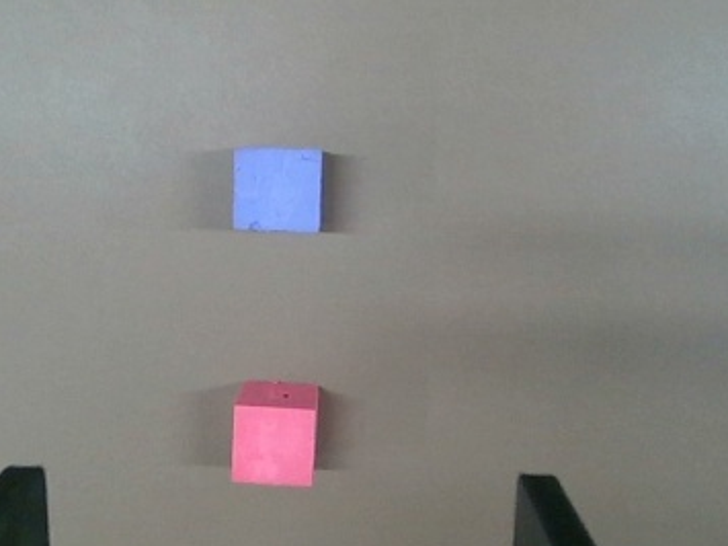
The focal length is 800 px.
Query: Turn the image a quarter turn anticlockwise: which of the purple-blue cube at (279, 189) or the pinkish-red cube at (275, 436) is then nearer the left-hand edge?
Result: the purple-blue cube
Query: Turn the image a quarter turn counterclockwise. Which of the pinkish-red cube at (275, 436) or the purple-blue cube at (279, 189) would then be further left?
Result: the purple-blue cube
